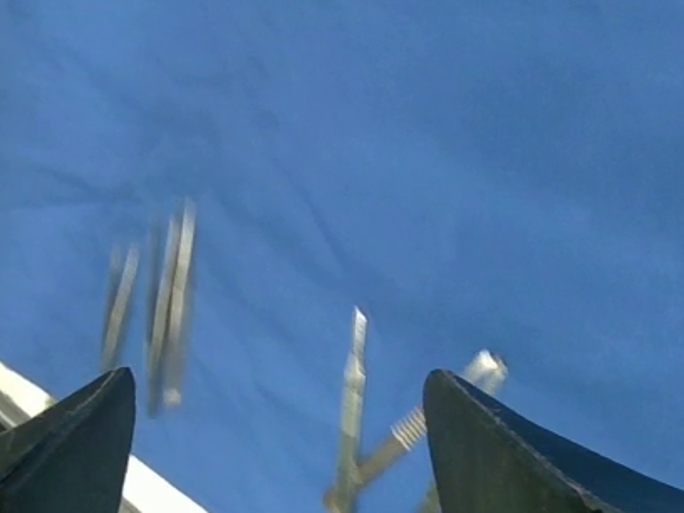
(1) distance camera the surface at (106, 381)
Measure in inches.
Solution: 5.0in.
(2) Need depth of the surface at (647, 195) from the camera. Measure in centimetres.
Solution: 24.8cm.
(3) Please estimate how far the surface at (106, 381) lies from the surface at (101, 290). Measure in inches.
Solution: 12.3in.
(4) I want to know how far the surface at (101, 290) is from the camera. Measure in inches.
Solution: 16.5in.
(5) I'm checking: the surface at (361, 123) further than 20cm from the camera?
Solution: Yes.
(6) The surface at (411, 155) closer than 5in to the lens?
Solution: No.
